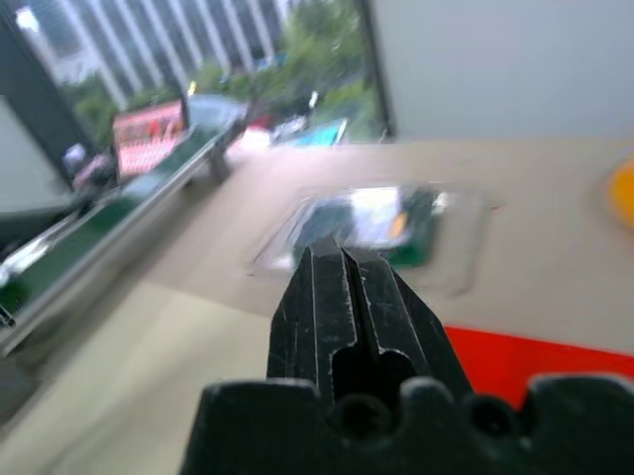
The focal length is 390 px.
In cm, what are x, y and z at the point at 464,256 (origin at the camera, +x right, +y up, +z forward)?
(14.0, -1.8, 36.1)

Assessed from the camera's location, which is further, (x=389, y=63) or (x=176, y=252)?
(x=389, y=63)

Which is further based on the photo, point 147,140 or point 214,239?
point 147,140

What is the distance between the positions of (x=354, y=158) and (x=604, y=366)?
1.489 feet

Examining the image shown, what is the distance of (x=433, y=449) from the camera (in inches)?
2.03

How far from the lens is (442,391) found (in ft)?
0.191

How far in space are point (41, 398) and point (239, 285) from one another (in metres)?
0.207

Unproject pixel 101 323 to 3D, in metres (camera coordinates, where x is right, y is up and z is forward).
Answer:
(-0.233, -0.095, 0.427)

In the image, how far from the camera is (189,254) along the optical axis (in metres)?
0.501

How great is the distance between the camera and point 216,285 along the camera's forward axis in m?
0.427

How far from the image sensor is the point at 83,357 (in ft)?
1.270

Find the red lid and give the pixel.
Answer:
[535, 357]

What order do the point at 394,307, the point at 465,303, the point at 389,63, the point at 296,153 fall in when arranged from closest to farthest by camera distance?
the point at 394,307, the point at 465,303, the point at 296,153, the point at 389,63

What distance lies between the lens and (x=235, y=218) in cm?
55.2

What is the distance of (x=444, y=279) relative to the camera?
0.344 m

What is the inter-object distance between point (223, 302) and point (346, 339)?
35.2 centimetres

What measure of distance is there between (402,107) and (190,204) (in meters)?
0.656

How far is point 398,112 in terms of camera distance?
104.1 cm
